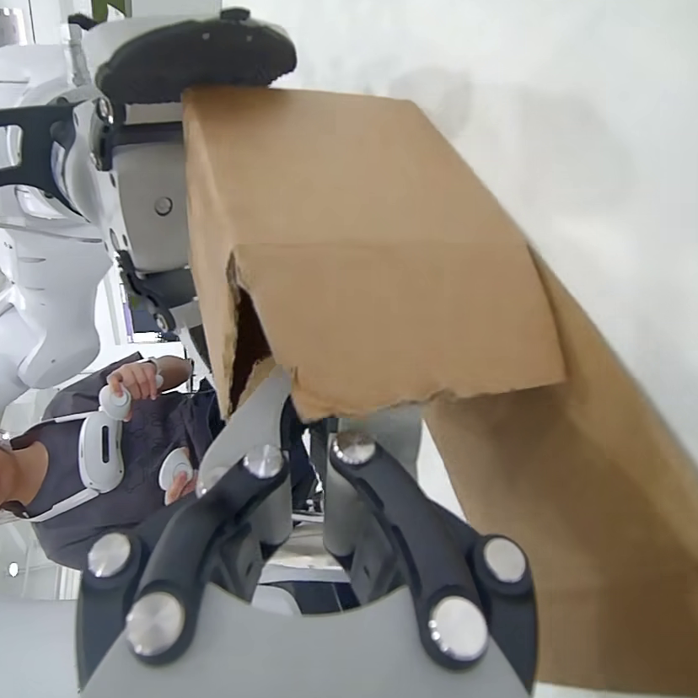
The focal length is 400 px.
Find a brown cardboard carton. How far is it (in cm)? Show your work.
Position in the image: (346, 242)
Edge pixels: (192, 91), (661, 692)
Size in the image = sqrt((661 - 192)^2 + (692 - 91)^2) = 762 px
Physical size ≈ 19.8 cm
Depth = focal length * physical size / size in the image = 400 * 19.8 / 762 = 10.4 cm
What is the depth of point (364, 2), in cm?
15.8
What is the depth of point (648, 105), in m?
0.069
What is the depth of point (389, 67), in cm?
14.8
